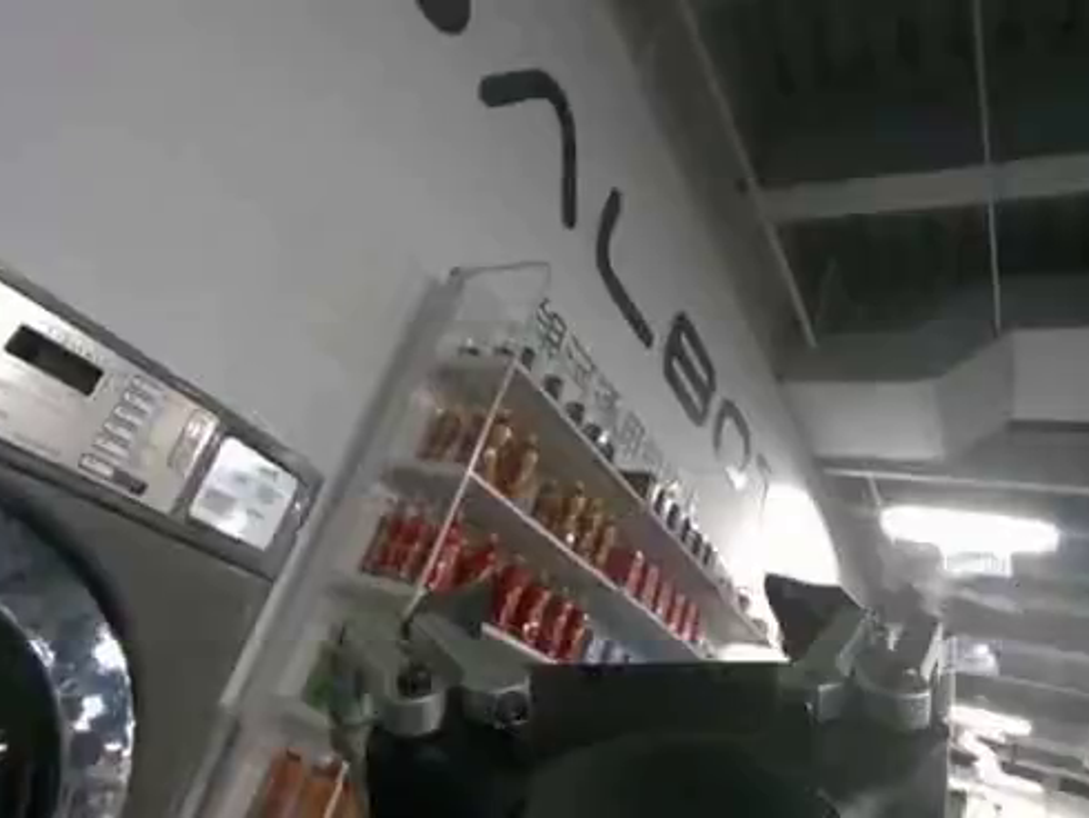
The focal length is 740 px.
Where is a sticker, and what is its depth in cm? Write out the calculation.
Position in the image: (247, 490)
Endpoints: (227, 532), (263, 459)
Apparent size = √((263 − 227)² + (532 − 459)²) = 81 px
True size ≈ 8.0 cm
Distance from the camera = focal length × true size / apparent size = 740 × 8.0 / 81 = 73.1 cm
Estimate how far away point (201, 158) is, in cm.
162.2
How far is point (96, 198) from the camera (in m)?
1.448
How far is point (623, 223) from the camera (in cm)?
317.4
